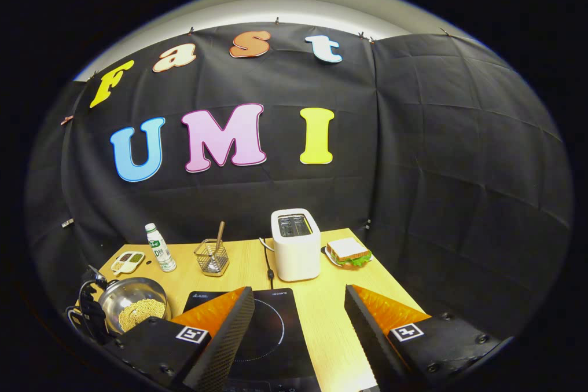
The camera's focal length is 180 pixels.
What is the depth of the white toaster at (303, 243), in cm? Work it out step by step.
Actual size ≈ 12.1 cm
Edges: (273, 246), (320, 242)
Size in pixels = √((320 - 273)² + (246 - 242)²) = 47 px
Depth = focal length · actual size / size in pixels = 180 · 12.1 / 47 = 46.3 cm
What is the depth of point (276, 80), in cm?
67.8
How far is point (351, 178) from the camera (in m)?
0.953
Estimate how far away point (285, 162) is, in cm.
83.6
